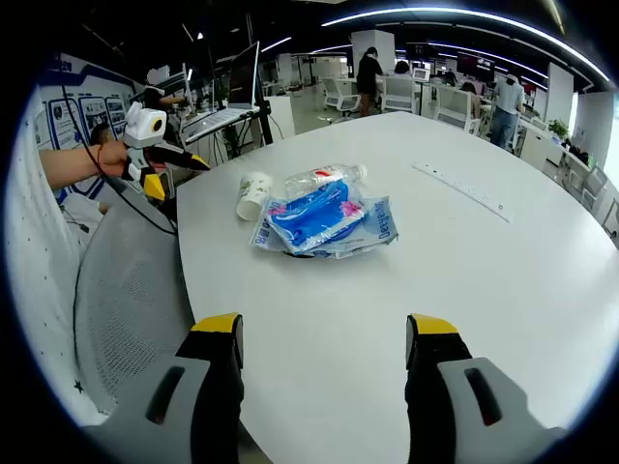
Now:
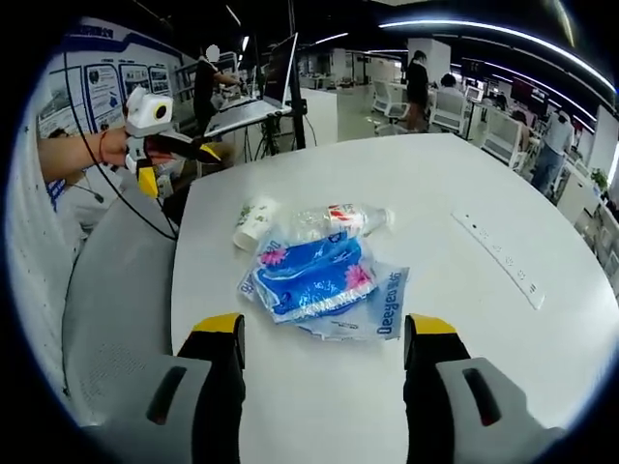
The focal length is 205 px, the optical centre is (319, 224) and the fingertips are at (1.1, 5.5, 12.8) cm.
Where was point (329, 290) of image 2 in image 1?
[331, 221]
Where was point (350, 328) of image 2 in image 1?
[357, 241]
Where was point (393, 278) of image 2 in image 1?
[377, 205]
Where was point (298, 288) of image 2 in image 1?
[306, 224]
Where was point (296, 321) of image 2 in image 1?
[310, 248]
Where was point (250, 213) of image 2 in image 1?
[251, 185]
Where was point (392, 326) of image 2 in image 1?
[389, 230]
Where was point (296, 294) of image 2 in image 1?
[305, 228]
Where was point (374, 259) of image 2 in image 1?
[360, 194]
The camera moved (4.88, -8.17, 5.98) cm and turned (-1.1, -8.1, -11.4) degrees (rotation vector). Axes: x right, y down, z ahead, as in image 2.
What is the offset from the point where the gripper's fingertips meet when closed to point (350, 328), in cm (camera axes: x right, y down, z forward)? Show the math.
Same point in image 1: (357, 241)
Lens distortion: too large to triangulate
Depth: about 20.1 cm
Right of the camera: about 3.3 cm
Down from the camera: about 11.3 cm
Offset = (right, down, depth) - fingertips = (3.3, 11.3, 20.1) - (1.1, 5.5, 12.8) = (2.2, 5.8, 7.3) cm
Between the fingers? no
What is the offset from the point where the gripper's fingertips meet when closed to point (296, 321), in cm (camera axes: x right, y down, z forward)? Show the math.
Same point in image 1: (310, 248)
Lens distortion: too large to triangulate
Depth: about 21.1 cm
Right of the camera: about -2.6 cm
Down from the camera: about 10.9 cm
Offset = (right, down, depth) - fingertips = (-2.6, 10.9, 21.1) - (1.1, 5.5, 12.8) = (-3.7, 5.4, 8.3) cm
Between the fingers? no
